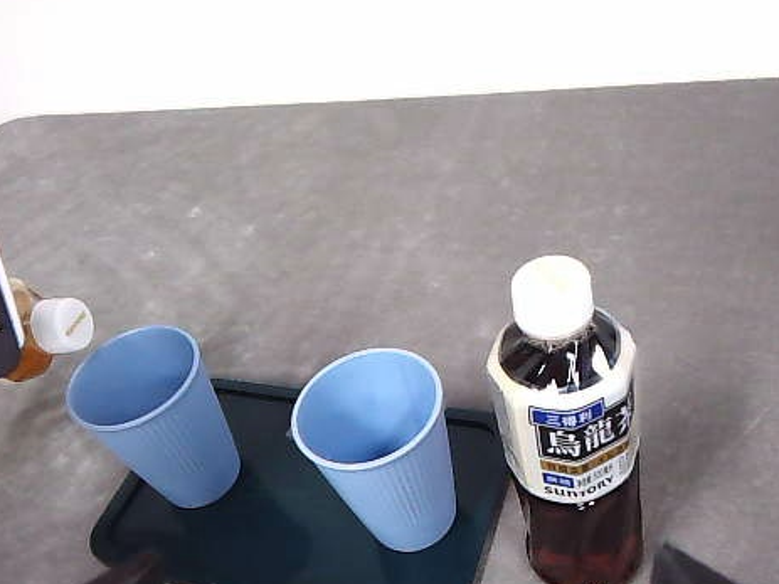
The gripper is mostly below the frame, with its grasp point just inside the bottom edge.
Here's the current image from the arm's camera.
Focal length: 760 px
[INFO] the bottle at x=559, y=366 left-right offset from the jaws: 0.060 m right.
[INFO] fingertip distance (the tray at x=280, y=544): 0.373 m.
[INFO] the bottle at x=559, y=366 ahead of fingertips along the gripper's axis: 0.179 m.
